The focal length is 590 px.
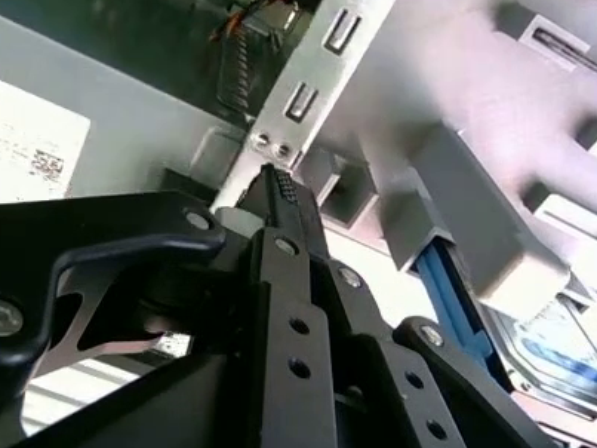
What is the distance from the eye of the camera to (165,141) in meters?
0.185

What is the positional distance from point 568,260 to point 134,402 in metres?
0.394

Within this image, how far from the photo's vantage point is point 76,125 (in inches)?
7.07

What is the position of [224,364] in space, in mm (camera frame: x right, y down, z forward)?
(-11, 21, 87)

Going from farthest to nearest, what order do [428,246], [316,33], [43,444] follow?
[428,246] → [316,33] → [43,444]

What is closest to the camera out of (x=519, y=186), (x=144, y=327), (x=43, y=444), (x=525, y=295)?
(x=43, y=444)

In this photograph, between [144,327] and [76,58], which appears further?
[76,58]

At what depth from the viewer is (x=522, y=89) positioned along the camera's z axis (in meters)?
0.349

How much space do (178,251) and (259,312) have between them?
0.023 meters

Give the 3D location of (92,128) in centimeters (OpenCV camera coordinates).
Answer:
(-6.5, -3.0, 18.1)

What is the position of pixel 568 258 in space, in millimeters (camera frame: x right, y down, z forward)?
(179, 24, 411)

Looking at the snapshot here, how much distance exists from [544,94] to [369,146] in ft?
0.332

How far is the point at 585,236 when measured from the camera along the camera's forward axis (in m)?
0.389

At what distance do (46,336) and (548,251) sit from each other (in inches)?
8.61

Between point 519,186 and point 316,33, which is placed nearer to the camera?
point 316,33

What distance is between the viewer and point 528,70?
34.3cm

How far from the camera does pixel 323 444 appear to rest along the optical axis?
0.072 meters

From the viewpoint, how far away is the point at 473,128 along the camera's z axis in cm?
35.8

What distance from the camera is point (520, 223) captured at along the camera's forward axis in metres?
0.259

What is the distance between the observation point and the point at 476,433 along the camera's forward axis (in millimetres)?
102

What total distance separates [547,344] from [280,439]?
274 mm

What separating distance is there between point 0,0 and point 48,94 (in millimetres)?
31
